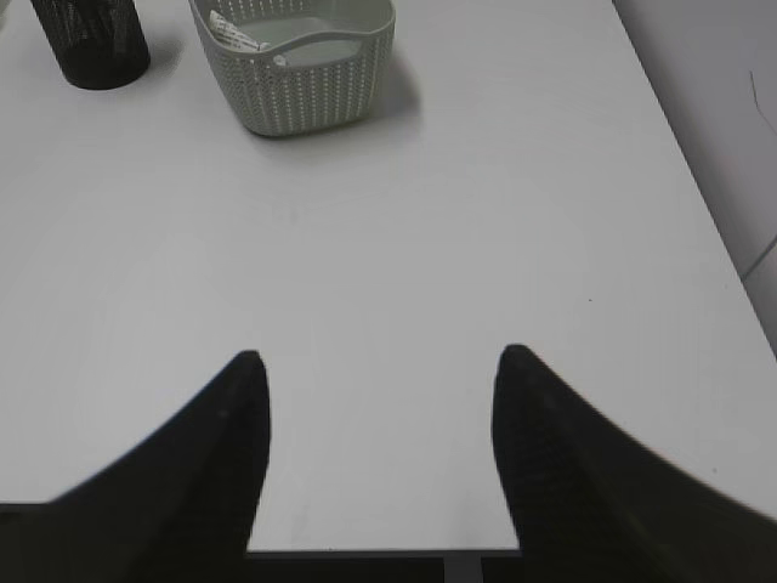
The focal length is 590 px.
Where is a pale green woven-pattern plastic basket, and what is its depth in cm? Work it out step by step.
Pixel: (298, 55)
Opposite edges: (211, 69), (383, 69)
Apparent size = 383 - 211 = 172 px
True size ≈ 13.3 cm
Distance from the camera = focal length * true size / apparent size = 590 * 13.3 / 172 = 45.6 cm
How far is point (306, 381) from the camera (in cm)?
36.3
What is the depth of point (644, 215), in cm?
45.5
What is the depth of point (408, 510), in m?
0.32
